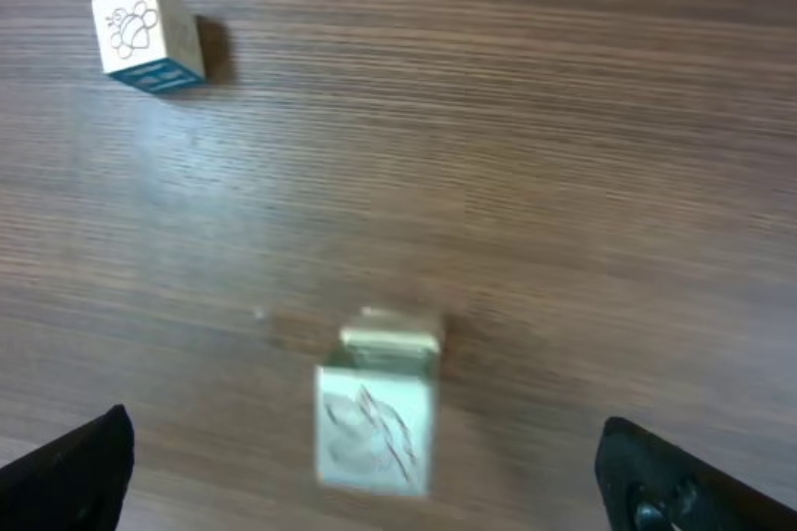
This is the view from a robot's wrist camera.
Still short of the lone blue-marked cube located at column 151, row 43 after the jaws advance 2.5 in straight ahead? Yes
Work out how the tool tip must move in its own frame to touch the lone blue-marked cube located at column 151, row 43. Left: 0.09 m, up: 0.07 m and forward: 0.14 m
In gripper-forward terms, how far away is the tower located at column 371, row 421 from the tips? 0.02 m
